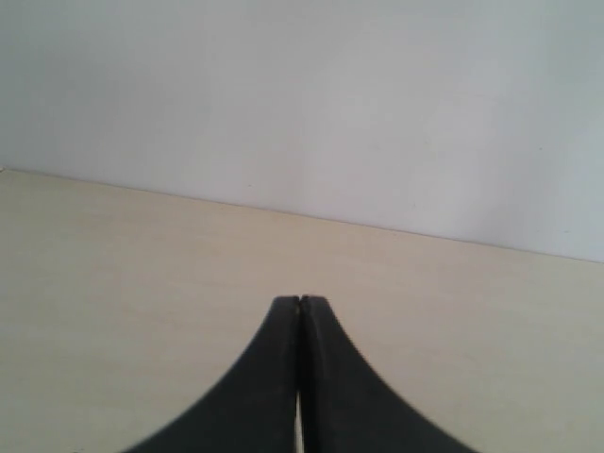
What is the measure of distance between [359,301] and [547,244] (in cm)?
38.3

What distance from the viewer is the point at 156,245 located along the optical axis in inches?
22.35

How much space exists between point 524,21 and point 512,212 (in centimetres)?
27.4

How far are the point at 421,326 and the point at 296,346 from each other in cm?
43.7

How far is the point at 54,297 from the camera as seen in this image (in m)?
0.450

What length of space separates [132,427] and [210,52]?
445 millimetres

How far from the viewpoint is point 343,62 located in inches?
23.84

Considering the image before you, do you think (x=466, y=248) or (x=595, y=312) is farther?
(x=466, y=248)

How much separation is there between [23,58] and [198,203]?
0.965ft

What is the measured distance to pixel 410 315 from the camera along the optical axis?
513mm

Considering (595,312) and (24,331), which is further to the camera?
(595,312)

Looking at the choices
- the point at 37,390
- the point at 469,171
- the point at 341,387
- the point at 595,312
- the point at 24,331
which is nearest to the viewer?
the point at 341,387

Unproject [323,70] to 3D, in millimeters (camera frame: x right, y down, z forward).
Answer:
(29, -177, 610)

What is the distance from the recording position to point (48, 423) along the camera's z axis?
32.8 cm

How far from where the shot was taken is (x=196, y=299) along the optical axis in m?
0.482

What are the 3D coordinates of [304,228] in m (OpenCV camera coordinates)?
(0.005, 0.034, 0.675)

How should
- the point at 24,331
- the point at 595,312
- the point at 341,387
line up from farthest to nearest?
the point at 595,312, the point at 24,331, the point at 341,387

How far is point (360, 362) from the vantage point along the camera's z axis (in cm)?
8.5

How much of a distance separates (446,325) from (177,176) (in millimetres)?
419

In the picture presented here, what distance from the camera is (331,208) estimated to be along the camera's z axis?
0.704 m

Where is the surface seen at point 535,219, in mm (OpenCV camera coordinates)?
(356, 21, 710)

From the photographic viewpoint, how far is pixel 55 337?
404 millimetres

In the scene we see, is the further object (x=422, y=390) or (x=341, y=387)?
(x=422, y=390)
